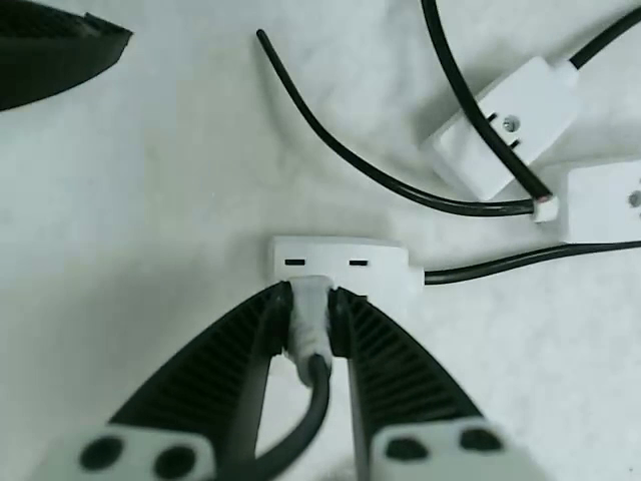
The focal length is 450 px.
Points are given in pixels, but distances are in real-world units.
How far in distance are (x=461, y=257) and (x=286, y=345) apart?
0.289 feet

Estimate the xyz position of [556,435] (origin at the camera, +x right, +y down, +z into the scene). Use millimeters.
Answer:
(96, 80, 181)

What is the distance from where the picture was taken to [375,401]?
0.090 meters

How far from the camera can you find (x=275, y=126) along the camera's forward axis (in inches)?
7.08

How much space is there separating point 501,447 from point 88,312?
159 mm

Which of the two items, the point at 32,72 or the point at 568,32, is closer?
the point at 32,72

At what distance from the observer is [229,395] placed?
3.58 inches

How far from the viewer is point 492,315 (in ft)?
0.592

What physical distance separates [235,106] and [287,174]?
0.111ft

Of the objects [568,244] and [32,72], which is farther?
[568,244]

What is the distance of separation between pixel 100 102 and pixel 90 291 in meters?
0.074

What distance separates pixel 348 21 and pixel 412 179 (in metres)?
0.067

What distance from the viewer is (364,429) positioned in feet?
0.275

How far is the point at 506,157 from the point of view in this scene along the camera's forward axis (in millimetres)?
156

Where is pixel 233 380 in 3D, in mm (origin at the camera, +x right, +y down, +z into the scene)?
(-17, 31, 95)

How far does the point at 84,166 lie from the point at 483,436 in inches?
6.62

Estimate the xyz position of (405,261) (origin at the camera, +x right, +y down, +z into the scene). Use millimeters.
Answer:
(34, 10, 171)

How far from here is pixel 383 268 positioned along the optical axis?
0.170 metres

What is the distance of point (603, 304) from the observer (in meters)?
0.180

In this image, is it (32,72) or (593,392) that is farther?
(593,392)

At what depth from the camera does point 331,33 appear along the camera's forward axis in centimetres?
18.0
